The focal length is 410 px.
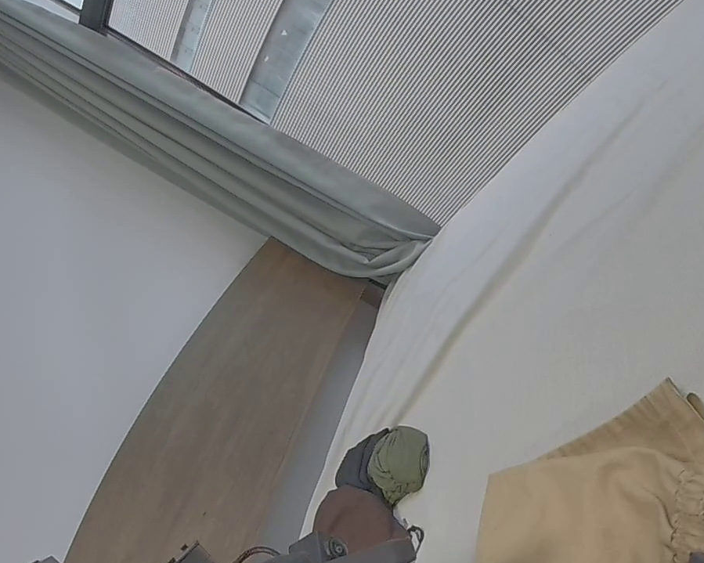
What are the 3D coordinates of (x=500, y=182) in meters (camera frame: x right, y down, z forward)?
(0.383, -0.277, 1.045)

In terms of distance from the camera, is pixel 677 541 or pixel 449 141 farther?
pixel 449 141

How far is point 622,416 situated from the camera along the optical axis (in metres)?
0.231

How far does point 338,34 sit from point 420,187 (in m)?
0.578

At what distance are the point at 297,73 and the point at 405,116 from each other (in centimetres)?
40.7

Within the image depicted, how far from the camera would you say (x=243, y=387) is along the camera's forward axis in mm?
1146

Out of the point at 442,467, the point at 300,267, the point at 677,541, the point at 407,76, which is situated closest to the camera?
the point at 677,541

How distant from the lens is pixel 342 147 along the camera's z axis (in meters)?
1.453

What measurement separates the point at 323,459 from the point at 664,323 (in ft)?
3.257

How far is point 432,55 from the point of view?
1.184 meters

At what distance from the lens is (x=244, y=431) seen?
1067 millimetres

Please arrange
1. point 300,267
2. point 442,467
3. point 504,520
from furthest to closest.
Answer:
point 300,267 → point 442,467 → point 504,520

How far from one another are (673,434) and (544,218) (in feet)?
1.616

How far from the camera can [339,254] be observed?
1.440m

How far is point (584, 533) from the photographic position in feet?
0.648

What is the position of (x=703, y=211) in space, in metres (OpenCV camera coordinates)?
(0.317, -0.082, 0.285)

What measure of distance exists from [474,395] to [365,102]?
113.3 cm

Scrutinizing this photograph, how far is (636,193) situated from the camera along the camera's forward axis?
0.410 m

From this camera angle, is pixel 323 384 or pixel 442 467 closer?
pixel 442 467

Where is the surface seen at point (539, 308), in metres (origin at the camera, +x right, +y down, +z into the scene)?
(0.232, 0.030, 0.473)

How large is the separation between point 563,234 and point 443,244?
66.9cm

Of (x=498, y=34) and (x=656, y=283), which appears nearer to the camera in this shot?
(x=656, y=283)

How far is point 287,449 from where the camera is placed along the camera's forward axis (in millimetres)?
1065
